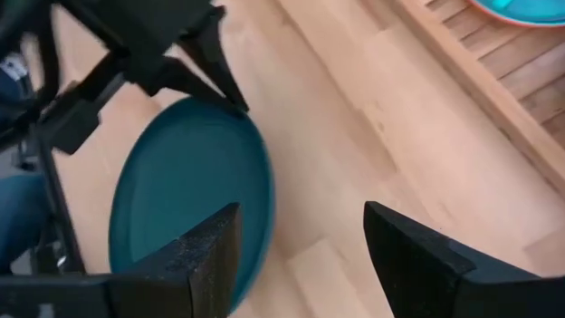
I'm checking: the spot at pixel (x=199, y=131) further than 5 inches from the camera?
yes
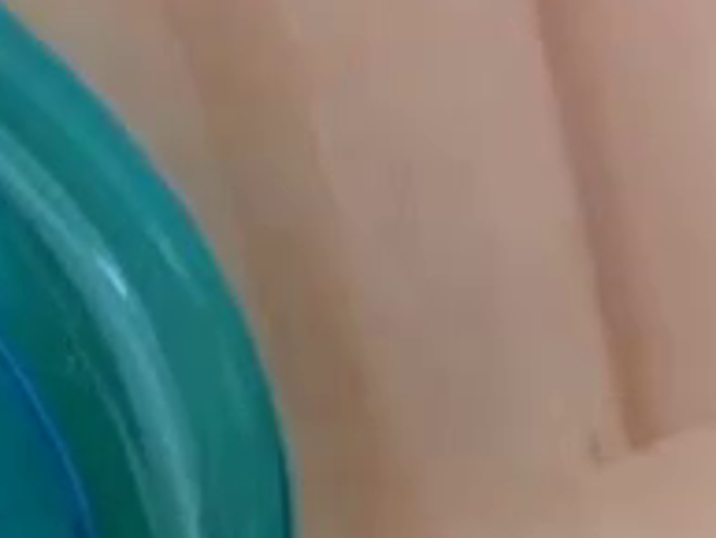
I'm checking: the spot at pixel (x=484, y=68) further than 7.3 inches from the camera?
no
